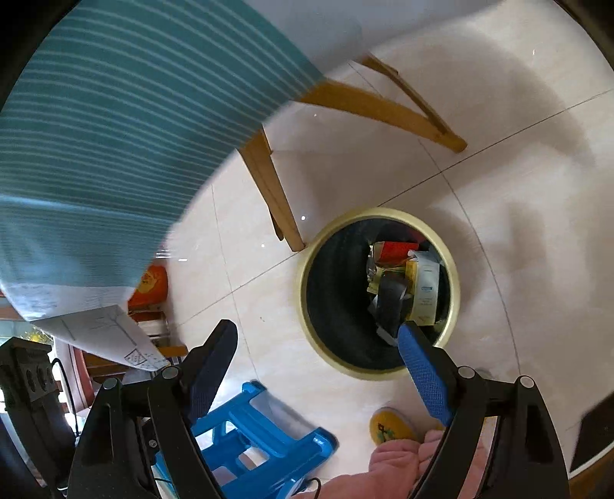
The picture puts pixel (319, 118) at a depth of 64 centimetres.
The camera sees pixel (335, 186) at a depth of 61 centimetres.
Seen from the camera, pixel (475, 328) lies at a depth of 41 centimetres.
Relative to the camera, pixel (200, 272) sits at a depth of 94 centimetres.
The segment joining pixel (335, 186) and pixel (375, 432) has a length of 65 centimetres.
